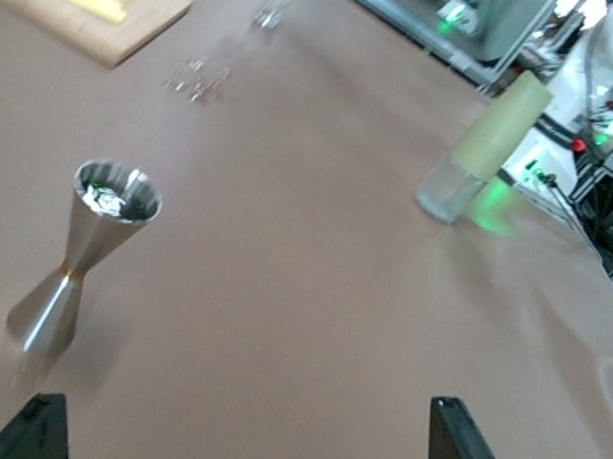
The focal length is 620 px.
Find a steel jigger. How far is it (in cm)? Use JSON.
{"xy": [86, 253], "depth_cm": 33.1}
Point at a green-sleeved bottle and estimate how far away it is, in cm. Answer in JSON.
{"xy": [480, 150], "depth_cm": 83.5}
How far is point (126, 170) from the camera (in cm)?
34.2
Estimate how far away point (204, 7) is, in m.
1.043
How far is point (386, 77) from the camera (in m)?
1.389
